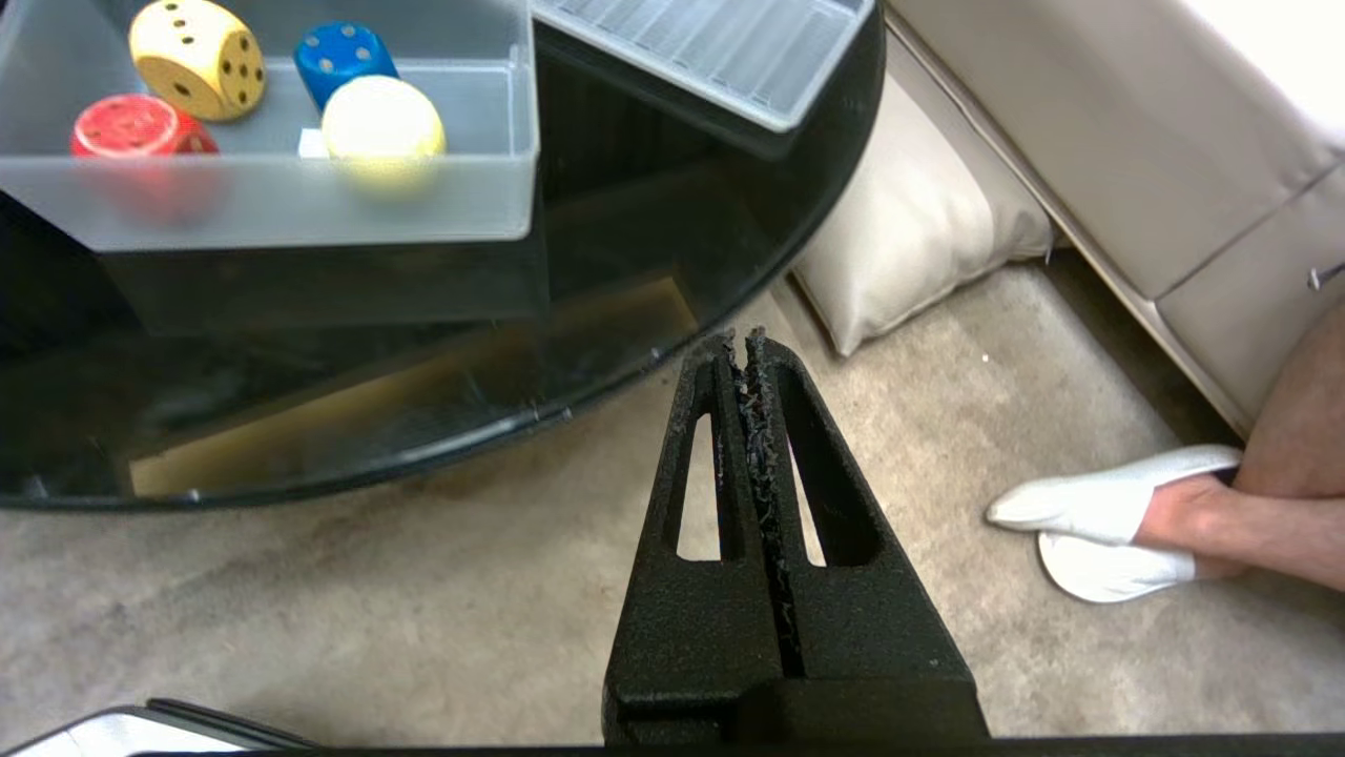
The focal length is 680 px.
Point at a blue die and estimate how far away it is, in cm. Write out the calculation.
Location: (343, 50)
Endpoints: (300, 76), (382, 42)
Size in the image = √((382 − 300)² + (76 − 42)²) = 89 px
Real size ≈ 4.7 cm
Distance from the camera = focal length × real size ÷ size in the image = 680 × 4.7 ÷ 89 = 35.9 cm
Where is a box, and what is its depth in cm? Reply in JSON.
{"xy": [287, 203], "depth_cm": 33.8}
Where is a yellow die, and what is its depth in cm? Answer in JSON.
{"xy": [193, 45], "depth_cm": 36.8}
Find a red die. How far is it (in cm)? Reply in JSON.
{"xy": [128, 127], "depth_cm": 33.7}
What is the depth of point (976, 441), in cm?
84.3
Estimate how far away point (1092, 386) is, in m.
0.904
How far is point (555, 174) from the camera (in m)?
0.429
